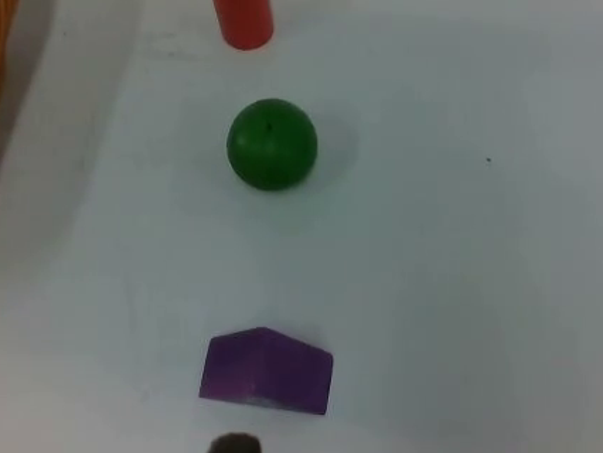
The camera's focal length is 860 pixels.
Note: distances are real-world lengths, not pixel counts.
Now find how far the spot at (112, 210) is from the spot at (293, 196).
Looks like 92 millimetres.
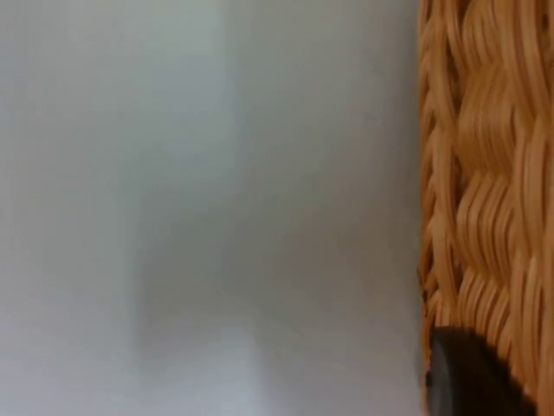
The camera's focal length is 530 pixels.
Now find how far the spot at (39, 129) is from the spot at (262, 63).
Looks like 56 millimetres.
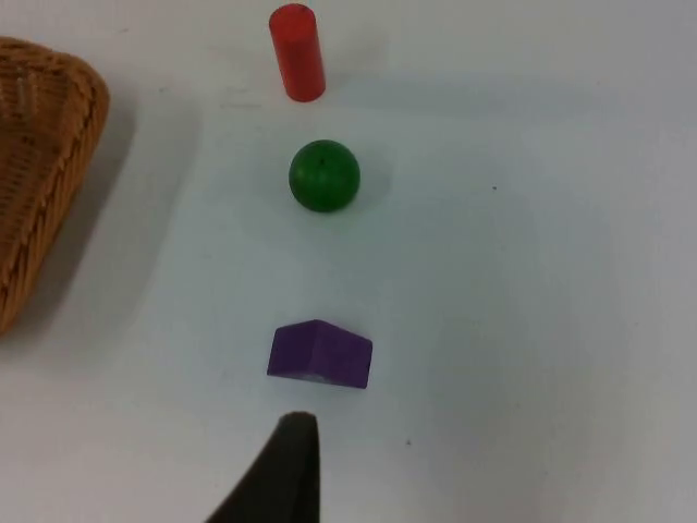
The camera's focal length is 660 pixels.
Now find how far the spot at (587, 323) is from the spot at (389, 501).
Looks like 152 millimetres.
